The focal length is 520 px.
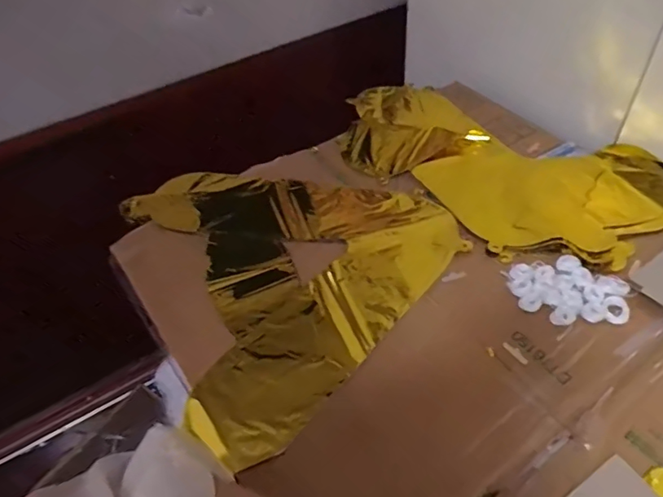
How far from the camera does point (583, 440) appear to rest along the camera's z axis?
43.5 cm

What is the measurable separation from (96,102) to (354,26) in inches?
21.73

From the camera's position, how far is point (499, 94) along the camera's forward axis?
0.99 m

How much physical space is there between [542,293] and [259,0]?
848mm

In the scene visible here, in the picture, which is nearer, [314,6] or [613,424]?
[613,424]

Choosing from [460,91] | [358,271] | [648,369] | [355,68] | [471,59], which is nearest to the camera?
[648,369]

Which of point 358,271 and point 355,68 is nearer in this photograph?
point 358,271

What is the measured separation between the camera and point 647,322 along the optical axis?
50.0 cm

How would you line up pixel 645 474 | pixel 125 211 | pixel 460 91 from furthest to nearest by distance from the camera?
pixel 460 91
pixel 125 211
pixel 645 474

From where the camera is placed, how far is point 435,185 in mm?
647

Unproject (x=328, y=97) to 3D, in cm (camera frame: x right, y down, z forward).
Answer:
(-0.6, -33.8, 116.0)

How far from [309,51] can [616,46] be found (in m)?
0.60

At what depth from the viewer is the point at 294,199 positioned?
26.08 inches

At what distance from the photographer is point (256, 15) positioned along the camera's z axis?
1.07 m

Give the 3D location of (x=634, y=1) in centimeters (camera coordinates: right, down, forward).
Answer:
(34.1, -27.8, 58.3)

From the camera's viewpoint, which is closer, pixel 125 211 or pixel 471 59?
pixel 125 211

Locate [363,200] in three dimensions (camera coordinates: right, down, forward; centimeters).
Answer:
(3.9, -5.8, 63.4)

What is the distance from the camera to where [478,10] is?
3.161 ft

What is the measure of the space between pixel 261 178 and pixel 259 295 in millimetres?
199

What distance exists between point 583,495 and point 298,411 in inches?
9.42

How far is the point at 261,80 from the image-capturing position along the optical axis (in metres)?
1.00

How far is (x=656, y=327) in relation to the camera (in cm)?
49.5

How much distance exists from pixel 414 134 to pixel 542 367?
0.36m
